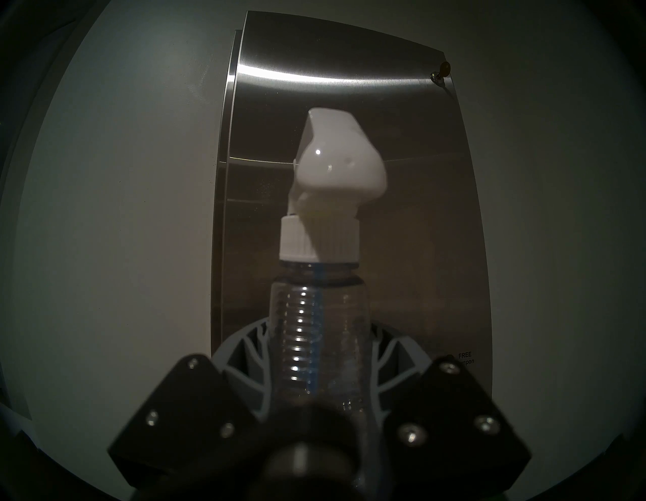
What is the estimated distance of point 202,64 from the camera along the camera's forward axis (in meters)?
0.290

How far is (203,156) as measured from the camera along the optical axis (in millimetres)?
266

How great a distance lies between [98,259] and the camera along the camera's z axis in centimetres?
21.8

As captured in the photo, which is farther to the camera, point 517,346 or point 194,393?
point 517,346

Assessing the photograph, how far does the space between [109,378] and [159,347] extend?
0.067 meters

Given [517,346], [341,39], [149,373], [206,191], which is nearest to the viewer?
[149,373]

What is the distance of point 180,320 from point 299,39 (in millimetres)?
352

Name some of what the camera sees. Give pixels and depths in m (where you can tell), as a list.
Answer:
- panel (401, 244): 0.263 m
- white nozzle (336, 157)

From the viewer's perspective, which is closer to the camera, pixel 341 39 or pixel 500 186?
pixel 341 39

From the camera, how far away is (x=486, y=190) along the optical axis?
377 millimetres

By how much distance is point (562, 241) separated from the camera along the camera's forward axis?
1.343 ft

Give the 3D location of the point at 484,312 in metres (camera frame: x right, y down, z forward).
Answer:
(0.196, 0.073, 0.277)

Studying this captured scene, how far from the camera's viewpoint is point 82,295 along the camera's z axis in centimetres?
20.9

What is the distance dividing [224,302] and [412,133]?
11.19 inches

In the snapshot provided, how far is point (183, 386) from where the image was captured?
6.7cm

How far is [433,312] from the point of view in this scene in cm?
26.1

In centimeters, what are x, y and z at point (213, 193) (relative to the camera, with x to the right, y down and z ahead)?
(-11.6, -6.2, 25.3)

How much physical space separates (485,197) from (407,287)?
9.63 inches
